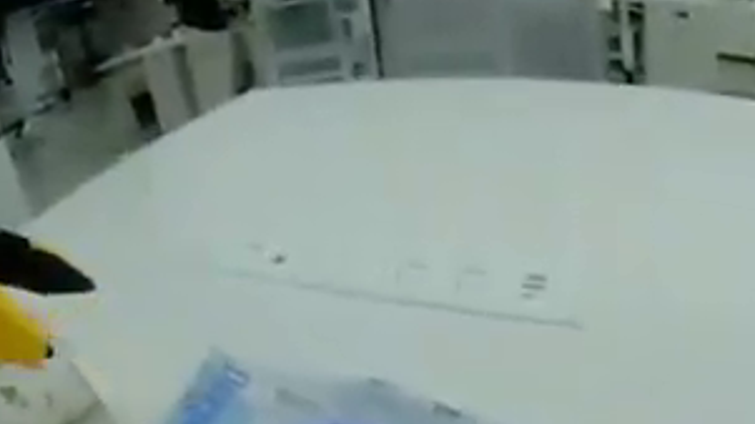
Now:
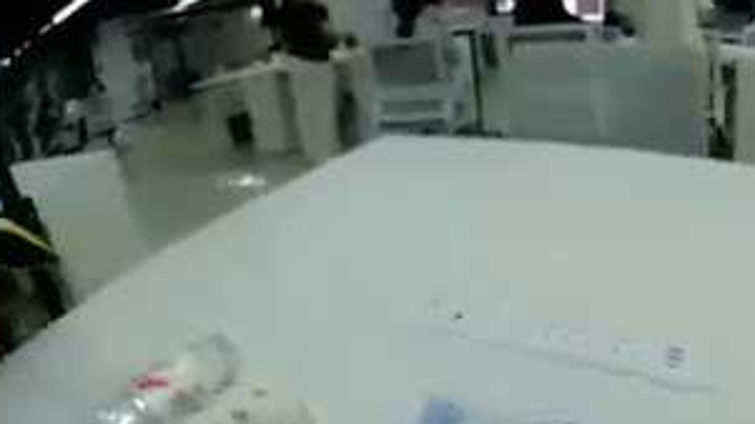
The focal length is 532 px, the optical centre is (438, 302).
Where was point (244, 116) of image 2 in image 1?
[147, 95]
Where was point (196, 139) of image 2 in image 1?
[102, 123]
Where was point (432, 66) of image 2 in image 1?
[327, 24]
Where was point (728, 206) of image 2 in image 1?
[617, 125]
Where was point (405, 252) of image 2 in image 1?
[242, 199]
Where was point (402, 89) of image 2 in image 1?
[298, 51]
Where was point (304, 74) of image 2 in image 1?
[201, 44]
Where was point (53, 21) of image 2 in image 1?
out of view
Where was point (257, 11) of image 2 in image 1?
out of view
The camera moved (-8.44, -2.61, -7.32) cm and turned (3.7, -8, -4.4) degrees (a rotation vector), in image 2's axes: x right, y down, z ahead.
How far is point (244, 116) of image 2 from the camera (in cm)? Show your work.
Match in image 1: (147, 95)
Lens distortion: too large to triangulate
Depth by eye ~ 471.4 cm
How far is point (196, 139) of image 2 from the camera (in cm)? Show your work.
Match in image 1: (102, 123)
Lens distortion: too large to triangulate
Depth by eye ~ 462.9 cm
